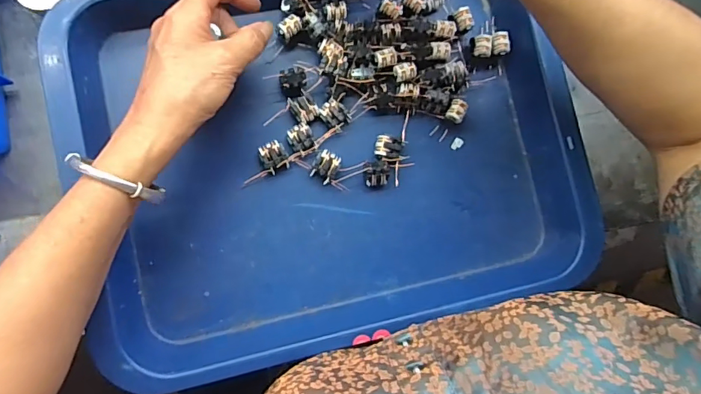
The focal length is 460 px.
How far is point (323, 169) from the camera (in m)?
0.364
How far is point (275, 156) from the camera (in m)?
0.358
